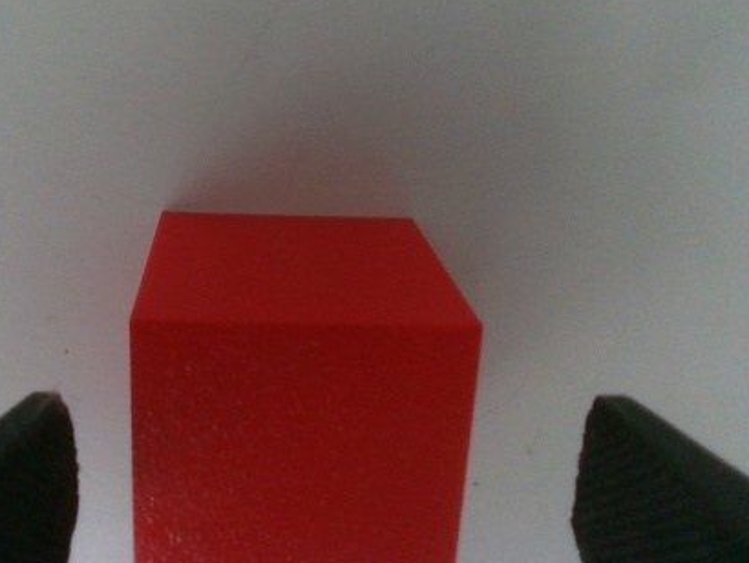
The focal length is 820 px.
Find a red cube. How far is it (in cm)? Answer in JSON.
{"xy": [304, 399], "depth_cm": 11.2}
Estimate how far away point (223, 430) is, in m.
0.113
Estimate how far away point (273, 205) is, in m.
0.157
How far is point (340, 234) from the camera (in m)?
0.149
